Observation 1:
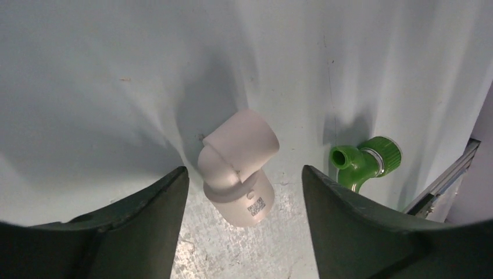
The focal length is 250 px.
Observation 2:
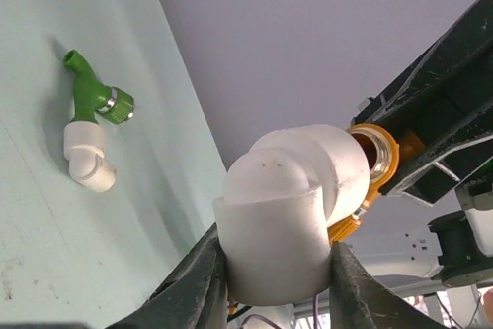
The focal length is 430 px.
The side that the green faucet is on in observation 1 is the right.
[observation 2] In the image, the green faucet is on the left.
